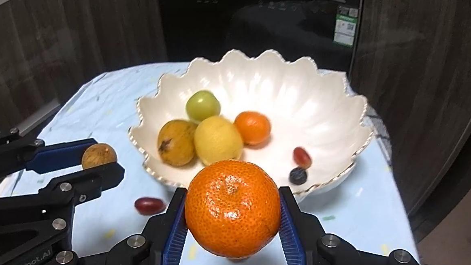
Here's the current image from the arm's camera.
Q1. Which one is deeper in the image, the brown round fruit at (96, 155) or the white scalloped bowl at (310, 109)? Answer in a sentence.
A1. Given the white scalloped bowl at (310, 109) and the brown round fruit at (96, 155), the farther one from the lens is the white scalloped bowl.

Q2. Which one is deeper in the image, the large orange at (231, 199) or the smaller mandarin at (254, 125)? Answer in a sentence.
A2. Given the smaller mandarin at (254, 125) and the large orange at (231, 199), the farther one from the lens is the smaller mandarin.

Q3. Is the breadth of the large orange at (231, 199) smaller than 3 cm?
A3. Nope.

